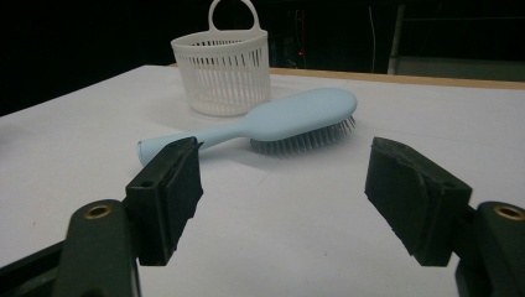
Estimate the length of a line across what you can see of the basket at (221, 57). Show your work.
True size ≈ 12.0 cm
Edge pixels: (180, 70), (267, 46)
Apparent size = sqrt((267 - 180)^2 + (70 - 46)^2) = 90 px
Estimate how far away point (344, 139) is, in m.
0.284
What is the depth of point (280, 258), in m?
0.174
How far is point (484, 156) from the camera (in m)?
0.235
